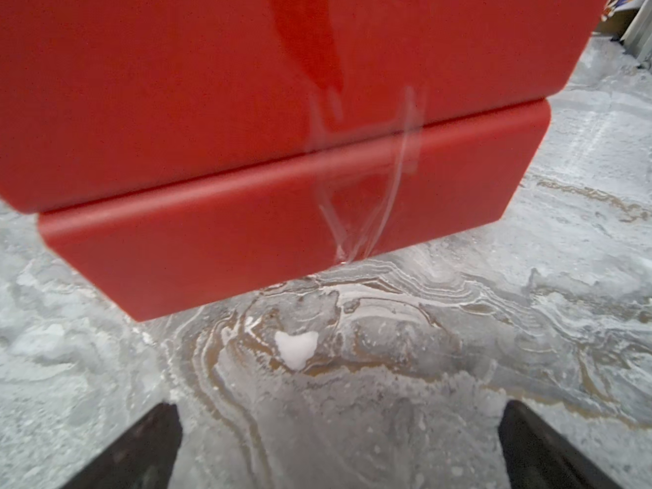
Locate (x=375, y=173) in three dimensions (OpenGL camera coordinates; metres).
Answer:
(0.021, 0.028, -0.139)

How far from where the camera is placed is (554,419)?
13.8 centimetres

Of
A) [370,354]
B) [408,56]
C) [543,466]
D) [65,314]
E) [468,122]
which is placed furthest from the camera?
[65,314]

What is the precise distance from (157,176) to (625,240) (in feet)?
0.805

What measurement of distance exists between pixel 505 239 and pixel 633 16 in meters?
0.331

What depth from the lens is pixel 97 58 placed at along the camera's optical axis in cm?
8.4

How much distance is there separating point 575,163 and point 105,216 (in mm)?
281

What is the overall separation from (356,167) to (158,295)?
10.7cm

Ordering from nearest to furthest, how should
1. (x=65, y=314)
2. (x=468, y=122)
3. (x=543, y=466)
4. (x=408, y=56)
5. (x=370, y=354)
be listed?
(x=543, y=466) < (x=408, y=56) < (x=468, y=122) < (x=370, y=354) < (x=65, y=314)

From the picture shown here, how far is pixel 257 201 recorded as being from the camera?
0.437 feet

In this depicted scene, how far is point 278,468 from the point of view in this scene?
13.6 cm

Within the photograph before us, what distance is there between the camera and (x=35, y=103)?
0.088 m

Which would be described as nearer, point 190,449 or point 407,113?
point 407,113

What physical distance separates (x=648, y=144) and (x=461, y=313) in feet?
0.688

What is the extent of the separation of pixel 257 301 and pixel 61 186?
9.7cm

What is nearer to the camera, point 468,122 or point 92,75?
point 92,75

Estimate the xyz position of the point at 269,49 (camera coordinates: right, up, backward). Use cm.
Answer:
(-1.6, 5.1, -9.2)

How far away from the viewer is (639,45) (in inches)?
12.50

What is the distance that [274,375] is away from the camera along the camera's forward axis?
0.513ft

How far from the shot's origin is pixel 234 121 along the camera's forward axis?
10.6 cm

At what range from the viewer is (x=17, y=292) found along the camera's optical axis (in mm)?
191

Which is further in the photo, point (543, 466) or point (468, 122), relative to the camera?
point (468, 122)

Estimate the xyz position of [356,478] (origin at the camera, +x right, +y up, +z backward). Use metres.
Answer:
(0.012, -0.085, -0.132)
